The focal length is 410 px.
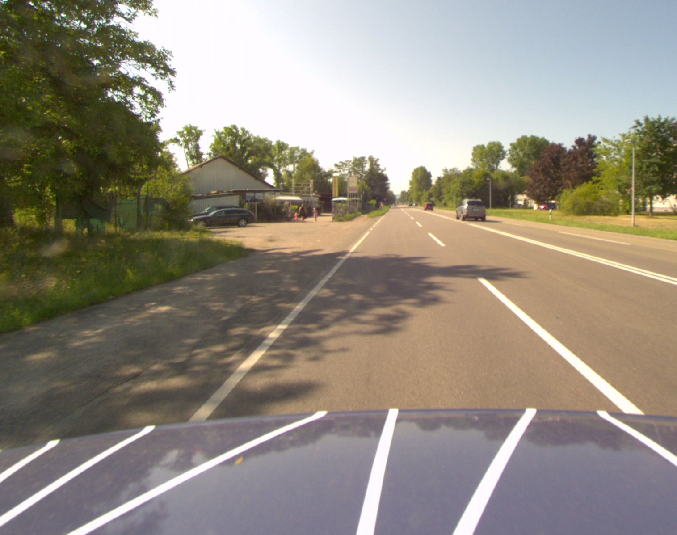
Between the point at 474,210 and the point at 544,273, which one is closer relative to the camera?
the point at 544,273

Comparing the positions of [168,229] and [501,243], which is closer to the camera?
[501,243]

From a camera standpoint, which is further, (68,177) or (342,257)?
(68,177)

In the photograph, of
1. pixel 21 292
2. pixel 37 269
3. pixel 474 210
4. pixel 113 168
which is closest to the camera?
pixel 21 292

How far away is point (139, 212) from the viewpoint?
22.5 metres

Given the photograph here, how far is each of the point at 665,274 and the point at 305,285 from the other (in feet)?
25.2

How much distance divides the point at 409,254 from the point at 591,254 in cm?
534

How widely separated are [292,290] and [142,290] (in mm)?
2987

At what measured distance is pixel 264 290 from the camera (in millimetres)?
8604

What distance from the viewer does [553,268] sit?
899 cm

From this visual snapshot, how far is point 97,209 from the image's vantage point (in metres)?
19.7

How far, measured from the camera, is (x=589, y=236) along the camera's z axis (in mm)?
16980

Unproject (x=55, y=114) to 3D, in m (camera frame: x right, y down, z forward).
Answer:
(-7.40, -4.15, 11.52)

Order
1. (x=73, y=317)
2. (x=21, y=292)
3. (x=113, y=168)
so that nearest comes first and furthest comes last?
(x=73, y=317) → (x=21, y=292) → (x=113, y=168)

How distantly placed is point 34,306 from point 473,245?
11.8 metres

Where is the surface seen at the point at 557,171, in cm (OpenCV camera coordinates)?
(3372, -1445, 5683)

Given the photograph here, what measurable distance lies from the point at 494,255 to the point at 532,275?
10.1 feet

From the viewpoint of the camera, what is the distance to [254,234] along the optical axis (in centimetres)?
2536

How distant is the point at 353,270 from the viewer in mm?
10376

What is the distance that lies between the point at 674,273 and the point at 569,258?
2529 mm

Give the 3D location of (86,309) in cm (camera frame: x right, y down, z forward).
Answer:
(-401, 61, 748)

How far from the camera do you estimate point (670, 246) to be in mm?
12978

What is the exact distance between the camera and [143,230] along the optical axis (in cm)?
2221
